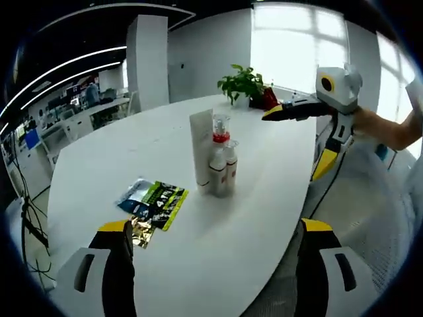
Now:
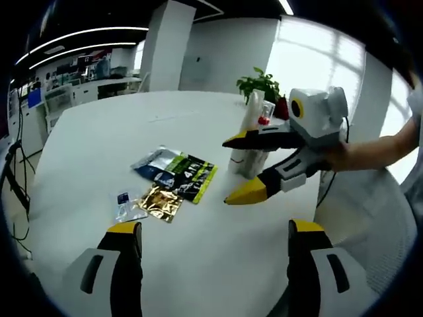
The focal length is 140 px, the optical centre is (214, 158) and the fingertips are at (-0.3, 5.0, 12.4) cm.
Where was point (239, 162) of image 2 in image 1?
[204, 185]
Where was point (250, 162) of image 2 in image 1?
[214, 183]
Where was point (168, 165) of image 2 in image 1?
[144, 197]
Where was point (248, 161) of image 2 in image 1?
[213, 182]
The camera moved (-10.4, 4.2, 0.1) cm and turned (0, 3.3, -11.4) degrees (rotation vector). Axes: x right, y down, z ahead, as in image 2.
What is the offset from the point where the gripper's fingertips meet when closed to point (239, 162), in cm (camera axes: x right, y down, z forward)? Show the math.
In image 1: (204, 185)
Lens distortion: small
Without the rotation = (204, 185) rotated by (0, -3.3, 11.4) degrees = (191, 182)
Shift in x = 191 − 239 = -48 px
Pixels from centre = 191 − 214 = -23 px
Depth = (focal length × move right − pixels from centre × move ahead) ÷ shift = (140 × (-10.4) − (-23) × 0.1) ÷ (-48) = (-1456 − (-2.3)) ÷ (-48) = -1453.7 ÷ (-48) = 30.3 cm
Right of the camera = (x − centre x) × depth ÷ focal length = (239 − 214) × 30.3 ÷ 140 = 5.4 cm
Down from the camera = (y − centre y) × depth ÷ focal length = (162 − 158) × 30.3 ÷ 140 = 0.9 cm
From the fingertips = (right, down, depth) − fingertips = (5.4, 0.9, 30.3) − (-0.3, 5.0, 12.4) = (5.7, -4.1, 17.9) cm
Between the fingers? no
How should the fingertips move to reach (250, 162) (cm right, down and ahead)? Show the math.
In image 1: (214, 183)
Lens distortion: small
Without the rotation = (214, 183) rotated by (0, -3.3, 11.4) degrees = (201, 182)
Shift in x = 201 − 250 = -49 px
Pixels from centre = 201 − 214 = -13 px
Depth = (focal length × move right − pixels from centre × move ahead) ÷ shift = (140 × (-10.4) − (-13) × 0.1) ÷ (-49) = (-1456 − (-1.3)) ÷ (-49) = -1454.7 ÷ (-49) = 29.7 cm
Right of the camera ≈ 7.8 cm
Down from the camera ≈ 1.0 cm
From the fingertips = (right, down, depth) − fingertips = (7.8, 1.0, 29.7) − (-0.3, 5.0, 12.4) = (8.1, -4.0, 17.3) cm
Between the fingers? no
